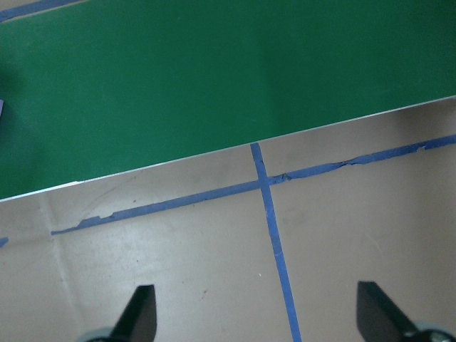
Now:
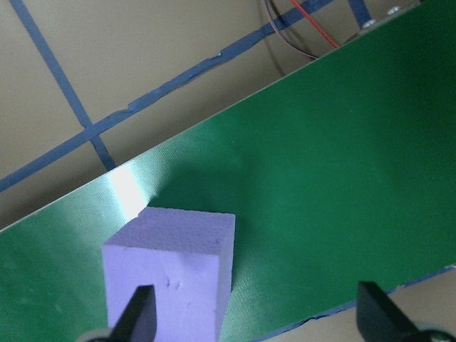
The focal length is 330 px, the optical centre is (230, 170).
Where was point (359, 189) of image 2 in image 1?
[436, 22]
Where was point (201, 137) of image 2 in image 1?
out of view
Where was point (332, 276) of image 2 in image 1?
[403, 83]
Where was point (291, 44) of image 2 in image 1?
out of view
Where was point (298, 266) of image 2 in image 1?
[381, 71]
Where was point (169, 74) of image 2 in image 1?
out of view
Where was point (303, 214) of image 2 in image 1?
[395, 32]
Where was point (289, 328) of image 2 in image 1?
[326, 171]
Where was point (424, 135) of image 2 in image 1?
out of view
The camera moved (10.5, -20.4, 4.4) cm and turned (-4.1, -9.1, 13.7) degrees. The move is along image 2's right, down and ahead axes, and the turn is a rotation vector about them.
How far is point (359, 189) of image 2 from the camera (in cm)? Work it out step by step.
Same point in image 1: (436, 22)
Lens distortion: small
Corrected for the turn = (436, 22) rotated by (4.1, 9.1, -13.7) degrees = (475, -87)
Parallax in y = -87 - 189 = -276 px
Pixels from centre = -87 - 170 = -257 px
Depth = (focal length × move down - pixels from centre × move ahead) / parallax = (330 × (-20.4) - (-257) × 4.4) / (-276) = (-6732 - (-1130.8)) / (-276) = -5601.2 / (-276) = 20.3 cm
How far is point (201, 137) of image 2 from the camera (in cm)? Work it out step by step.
Same point in image 1: out of view, so can't triangulate
Depth by eye ≈ 20.7 cm
